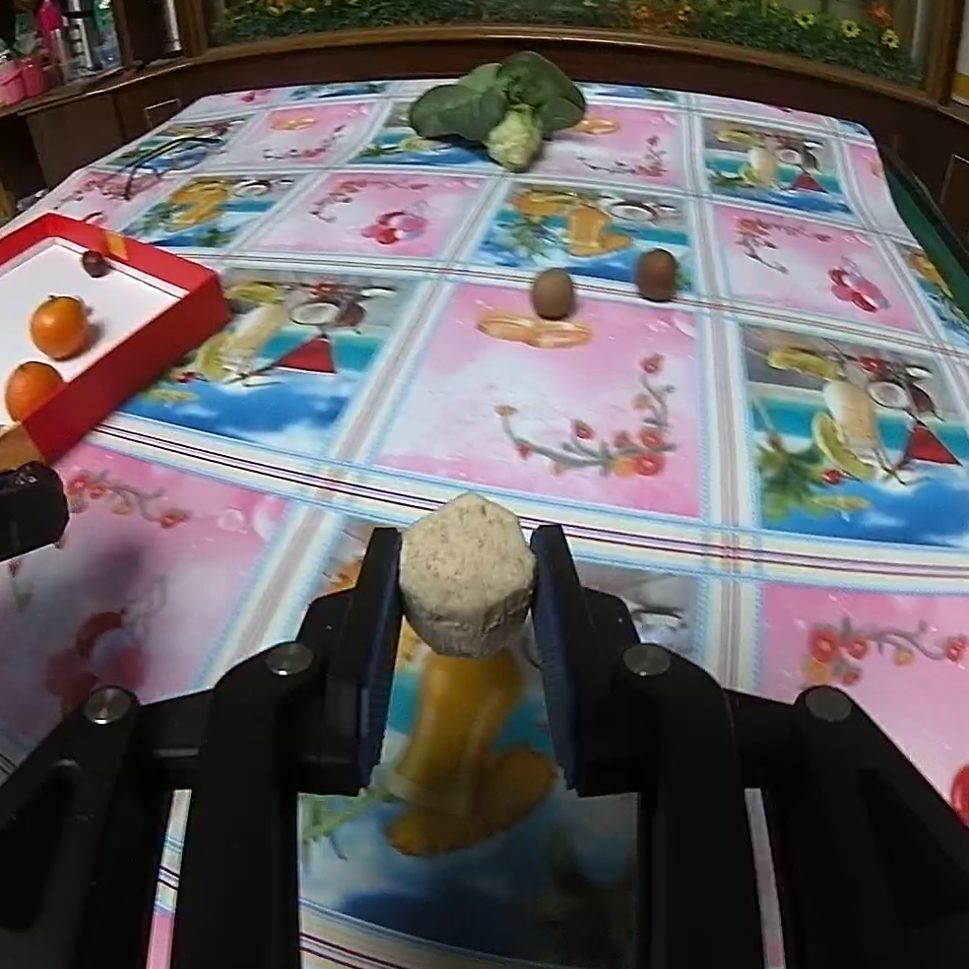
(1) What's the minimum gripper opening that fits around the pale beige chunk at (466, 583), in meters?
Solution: ~0.023 meters
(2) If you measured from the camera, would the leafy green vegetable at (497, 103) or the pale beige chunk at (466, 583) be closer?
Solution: the pale beige chunk
